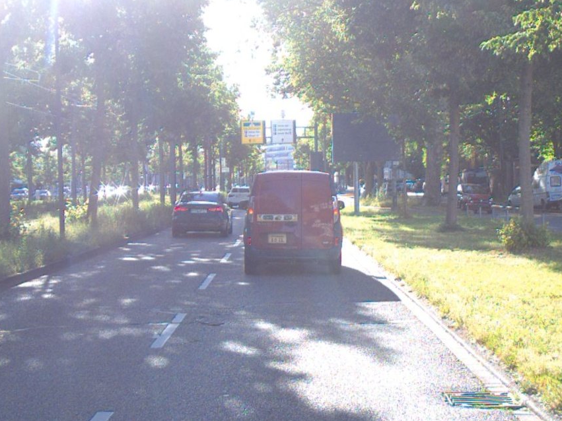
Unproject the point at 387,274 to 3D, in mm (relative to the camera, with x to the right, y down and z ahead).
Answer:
(1882, 1083, 18842)

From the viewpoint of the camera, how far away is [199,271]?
19718 mm

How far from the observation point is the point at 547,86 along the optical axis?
24.5m

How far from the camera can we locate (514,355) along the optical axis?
9298 millimetres

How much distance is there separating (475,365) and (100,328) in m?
4.42

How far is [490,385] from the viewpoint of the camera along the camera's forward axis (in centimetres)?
853

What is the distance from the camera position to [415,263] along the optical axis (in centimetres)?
1915

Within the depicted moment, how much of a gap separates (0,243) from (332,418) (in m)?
13.9

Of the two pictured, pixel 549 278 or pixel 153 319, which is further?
pixel 549 278

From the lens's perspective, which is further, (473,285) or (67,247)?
(67,247)

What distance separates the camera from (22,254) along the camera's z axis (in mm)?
18869

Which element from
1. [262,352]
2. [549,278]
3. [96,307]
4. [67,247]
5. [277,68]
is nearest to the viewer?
[262,352]

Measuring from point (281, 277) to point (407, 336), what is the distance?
7.06 metres

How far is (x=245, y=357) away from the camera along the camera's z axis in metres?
9.77

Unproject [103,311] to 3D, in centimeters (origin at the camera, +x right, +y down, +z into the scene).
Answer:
(-223, 121, 1346)

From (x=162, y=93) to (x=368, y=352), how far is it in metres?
35.4

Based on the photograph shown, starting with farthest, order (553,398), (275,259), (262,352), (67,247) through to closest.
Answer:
(67,247)
(275,259)
(262,352)
(553,398)

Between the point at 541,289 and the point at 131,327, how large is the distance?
541 centimetres

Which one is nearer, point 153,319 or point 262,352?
point 262,352

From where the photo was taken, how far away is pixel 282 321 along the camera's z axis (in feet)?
40.6

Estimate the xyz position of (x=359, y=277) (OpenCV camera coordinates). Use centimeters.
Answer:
(135, 109, 1821)

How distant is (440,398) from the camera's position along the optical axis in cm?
807

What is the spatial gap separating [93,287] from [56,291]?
760 millimetres
